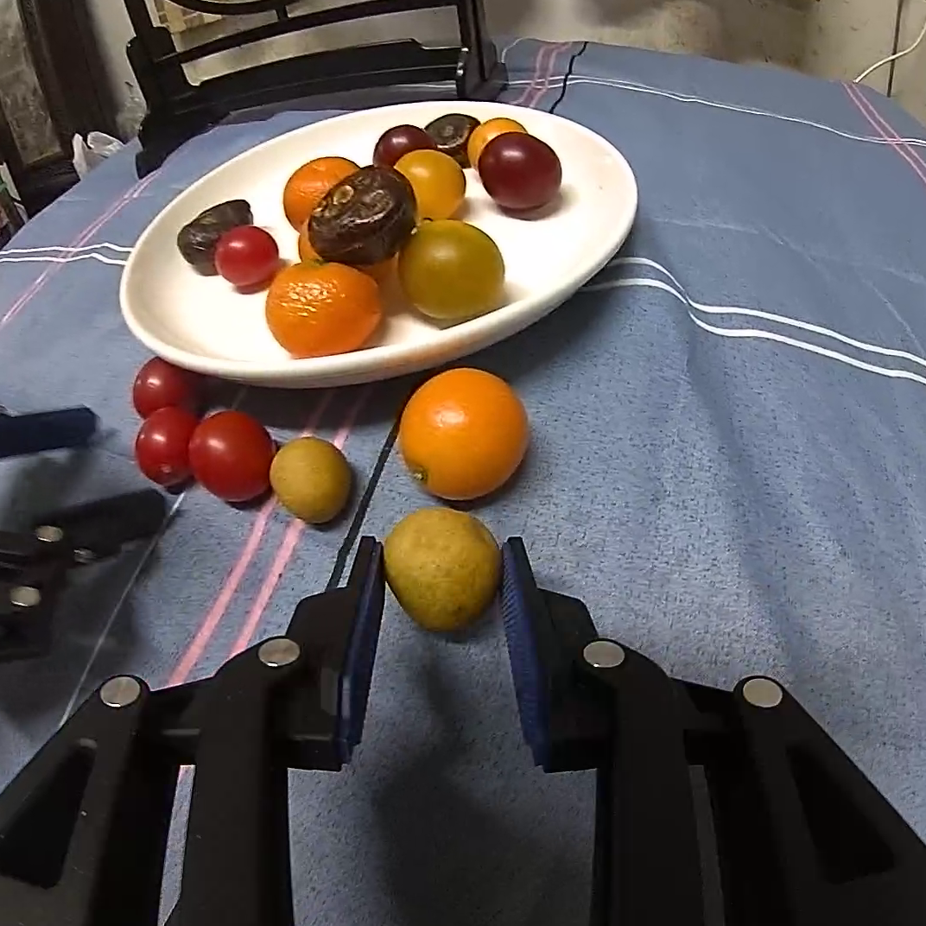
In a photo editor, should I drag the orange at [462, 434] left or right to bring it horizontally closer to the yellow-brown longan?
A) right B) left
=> B
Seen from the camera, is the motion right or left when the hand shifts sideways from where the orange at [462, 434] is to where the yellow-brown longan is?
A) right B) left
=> B
